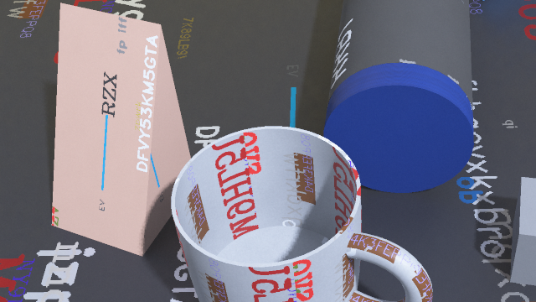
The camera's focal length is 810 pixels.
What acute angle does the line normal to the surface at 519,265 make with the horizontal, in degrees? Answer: 0
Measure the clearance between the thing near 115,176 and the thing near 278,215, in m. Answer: 0.034
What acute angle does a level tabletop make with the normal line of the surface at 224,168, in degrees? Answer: 0
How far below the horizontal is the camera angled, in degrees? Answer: 44
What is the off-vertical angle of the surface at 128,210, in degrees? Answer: 28
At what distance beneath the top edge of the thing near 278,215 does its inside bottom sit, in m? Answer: 0.058
